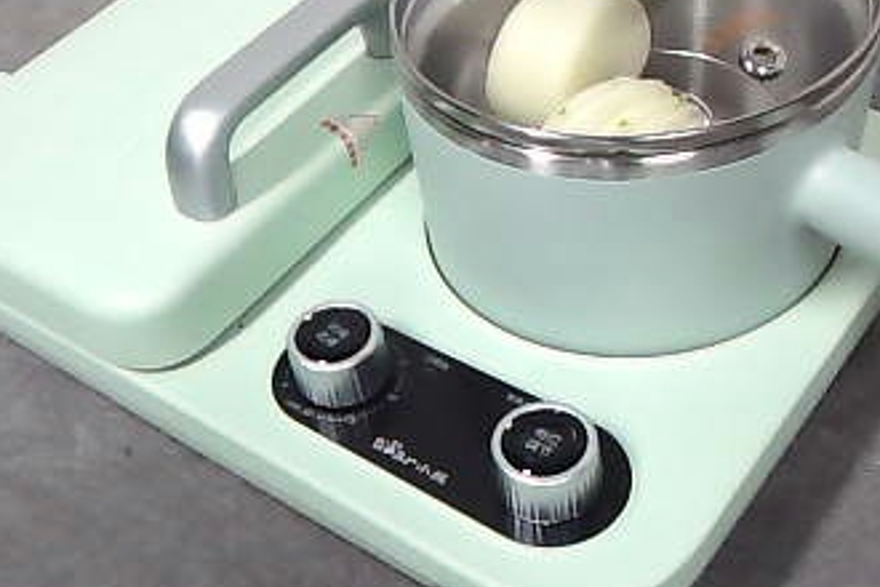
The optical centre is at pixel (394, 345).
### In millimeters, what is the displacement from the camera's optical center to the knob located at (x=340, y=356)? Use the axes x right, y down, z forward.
-18, 3, 397

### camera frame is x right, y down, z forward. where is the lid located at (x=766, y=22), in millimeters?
126, -110, 410

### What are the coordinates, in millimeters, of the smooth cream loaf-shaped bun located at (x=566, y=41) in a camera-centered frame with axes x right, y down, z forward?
58, -104, 409

